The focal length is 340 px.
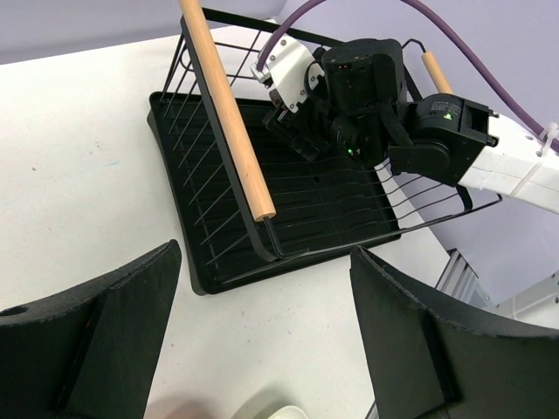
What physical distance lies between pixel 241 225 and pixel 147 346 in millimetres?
380

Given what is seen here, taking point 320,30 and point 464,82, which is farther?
point 320,30

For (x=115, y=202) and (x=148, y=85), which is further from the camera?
(x=148, y=85)

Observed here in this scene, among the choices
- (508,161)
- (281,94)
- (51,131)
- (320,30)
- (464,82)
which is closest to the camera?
(508,161)

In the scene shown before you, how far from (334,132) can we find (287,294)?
26.9 centimetres

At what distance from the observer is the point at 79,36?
48.5cm

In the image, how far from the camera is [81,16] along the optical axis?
0.461 metres

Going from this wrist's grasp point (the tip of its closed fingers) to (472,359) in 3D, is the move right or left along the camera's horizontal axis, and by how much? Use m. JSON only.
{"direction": "right", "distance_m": 0.038}

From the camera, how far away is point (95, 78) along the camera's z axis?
49.6 cm

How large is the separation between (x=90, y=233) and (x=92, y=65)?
0.264 metres

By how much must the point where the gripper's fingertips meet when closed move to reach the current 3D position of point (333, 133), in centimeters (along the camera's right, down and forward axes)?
(6.5, -10.3, 22.1)

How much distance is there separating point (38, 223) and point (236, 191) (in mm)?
248

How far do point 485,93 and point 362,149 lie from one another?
42.9cm

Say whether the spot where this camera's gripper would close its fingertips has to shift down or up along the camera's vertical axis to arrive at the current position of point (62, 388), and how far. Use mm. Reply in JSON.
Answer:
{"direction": "down", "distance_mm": 19}

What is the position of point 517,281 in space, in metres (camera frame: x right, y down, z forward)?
(0.540, 0.158, 0.763)

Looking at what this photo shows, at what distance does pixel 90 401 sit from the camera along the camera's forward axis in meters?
0.082

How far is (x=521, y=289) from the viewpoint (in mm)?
765

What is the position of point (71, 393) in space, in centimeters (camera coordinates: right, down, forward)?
(-4.5, 4.0, 7.4)

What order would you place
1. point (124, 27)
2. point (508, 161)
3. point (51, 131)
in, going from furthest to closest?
point (124, 27)
point (51, 131)
point (508, 161)

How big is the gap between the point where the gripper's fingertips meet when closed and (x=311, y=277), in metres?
0.425

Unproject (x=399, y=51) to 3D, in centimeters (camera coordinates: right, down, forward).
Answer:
(11.0, -14.4, 30.6)

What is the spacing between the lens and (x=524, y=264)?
2.415 feet

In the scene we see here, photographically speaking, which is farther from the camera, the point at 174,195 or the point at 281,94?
the point at 174,195

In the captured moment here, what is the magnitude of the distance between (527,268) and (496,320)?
2.734 feet

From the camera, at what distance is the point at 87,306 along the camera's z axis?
3.17 inches

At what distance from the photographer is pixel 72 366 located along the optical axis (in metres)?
0.073

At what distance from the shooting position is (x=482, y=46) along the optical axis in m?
0.592
